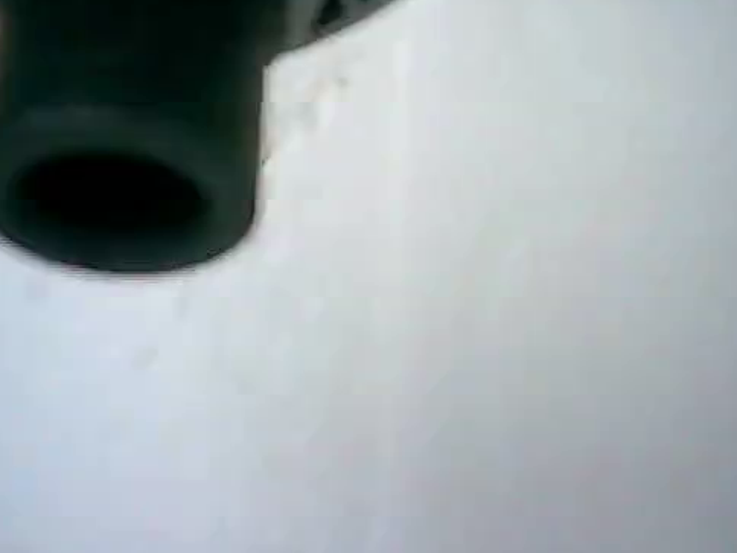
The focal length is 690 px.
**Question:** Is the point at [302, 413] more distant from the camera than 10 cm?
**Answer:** Yep

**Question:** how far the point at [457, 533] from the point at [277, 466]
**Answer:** 6.8 cm

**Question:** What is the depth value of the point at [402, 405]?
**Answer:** 24.9 cm

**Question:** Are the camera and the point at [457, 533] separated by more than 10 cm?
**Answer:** Yep

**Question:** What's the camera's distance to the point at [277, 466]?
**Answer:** 24.7 cm

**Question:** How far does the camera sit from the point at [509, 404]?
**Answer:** 25.1 cm

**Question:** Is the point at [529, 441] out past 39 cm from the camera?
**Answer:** Nope

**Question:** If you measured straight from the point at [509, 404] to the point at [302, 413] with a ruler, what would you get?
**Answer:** 7.4 cm

